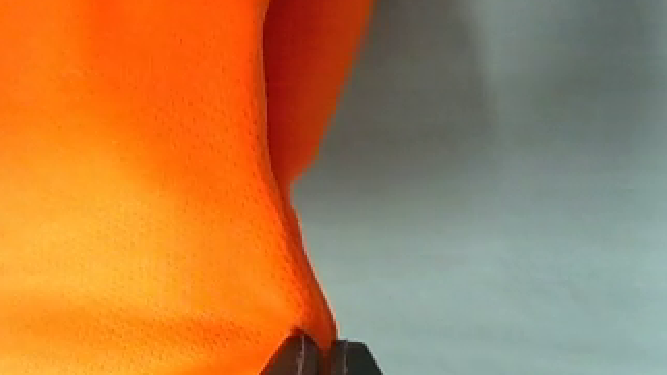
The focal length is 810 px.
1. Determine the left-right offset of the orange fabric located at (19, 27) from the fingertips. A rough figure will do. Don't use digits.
Sixty-eight millimetres to the left
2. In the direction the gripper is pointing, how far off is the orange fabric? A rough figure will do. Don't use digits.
Seventy millimetres
